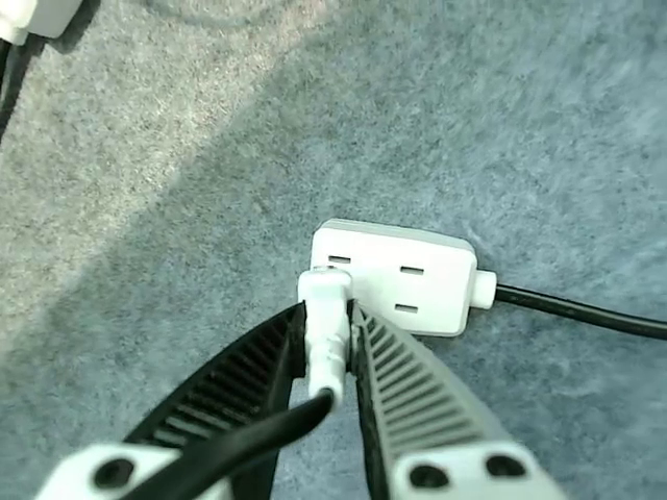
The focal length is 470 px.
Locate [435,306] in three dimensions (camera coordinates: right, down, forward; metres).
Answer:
(0.034, 0.018, 0.154)

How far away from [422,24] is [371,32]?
0.055 feet

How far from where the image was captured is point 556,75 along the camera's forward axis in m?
0.150

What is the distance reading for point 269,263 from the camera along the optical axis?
0.176 metres

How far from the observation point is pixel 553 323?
163mm

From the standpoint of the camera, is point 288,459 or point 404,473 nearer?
point 404,473

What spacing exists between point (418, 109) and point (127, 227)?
0.119m

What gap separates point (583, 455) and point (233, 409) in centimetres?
13.6

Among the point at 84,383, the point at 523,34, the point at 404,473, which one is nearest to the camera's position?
the point at 404,473

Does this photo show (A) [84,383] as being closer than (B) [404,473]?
No

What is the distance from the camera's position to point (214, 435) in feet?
0.283

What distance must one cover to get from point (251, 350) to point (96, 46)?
13.6cm

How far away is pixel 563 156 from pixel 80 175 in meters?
0.176

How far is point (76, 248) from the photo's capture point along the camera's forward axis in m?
0.191

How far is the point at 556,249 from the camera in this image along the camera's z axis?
0.521 ft

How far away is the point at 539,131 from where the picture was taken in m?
0.154

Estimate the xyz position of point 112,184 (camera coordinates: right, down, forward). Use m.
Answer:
(-0.085, -0.026, 0.183)

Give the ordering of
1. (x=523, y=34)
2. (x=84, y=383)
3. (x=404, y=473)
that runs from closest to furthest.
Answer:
(x=404, y=473) → (x=523, y=34) → (x=84, y=383)

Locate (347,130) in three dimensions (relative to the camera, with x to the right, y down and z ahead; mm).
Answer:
(6, -42, 163)

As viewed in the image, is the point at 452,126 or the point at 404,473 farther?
the point at 452,126

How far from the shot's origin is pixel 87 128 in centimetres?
18.1

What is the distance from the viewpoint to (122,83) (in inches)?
6.93

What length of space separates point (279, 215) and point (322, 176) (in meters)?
0.021
